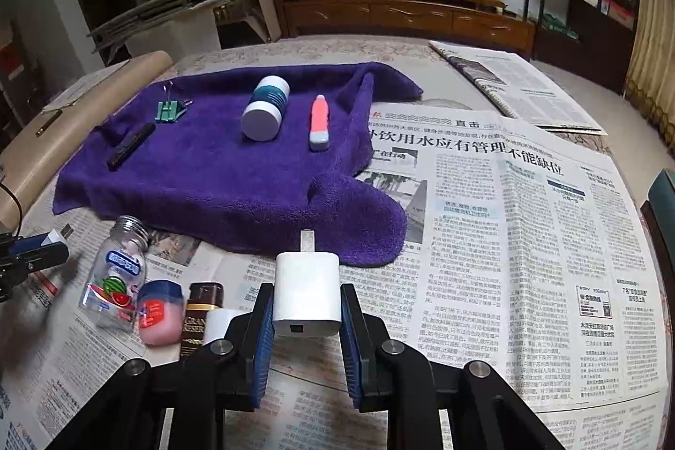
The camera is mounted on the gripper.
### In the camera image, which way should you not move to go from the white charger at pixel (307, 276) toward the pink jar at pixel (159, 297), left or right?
right

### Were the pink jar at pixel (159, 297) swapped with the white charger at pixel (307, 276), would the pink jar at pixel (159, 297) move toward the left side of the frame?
no

